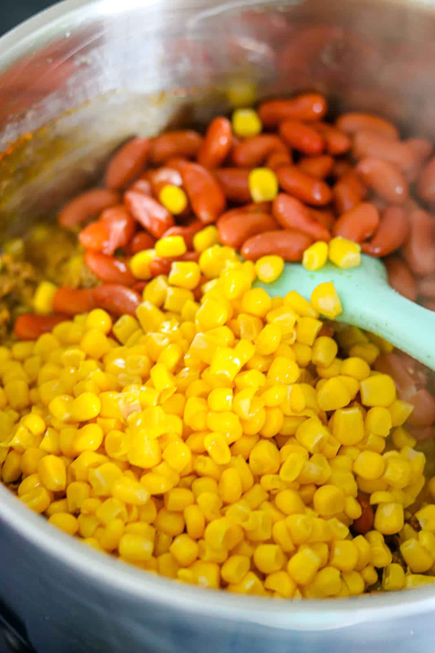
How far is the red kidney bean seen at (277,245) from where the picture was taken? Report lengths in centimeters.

I'd say 25.6 cm.

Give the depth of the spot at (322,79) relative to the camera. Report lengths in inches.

Its depth is about 11.3 in.

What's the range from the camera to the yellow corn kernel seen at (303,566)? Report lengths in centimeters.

Close to 20.7 cm.

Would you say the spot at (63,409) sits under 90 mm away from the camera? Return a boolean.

False

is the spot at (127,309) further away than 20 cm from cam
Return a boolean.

True

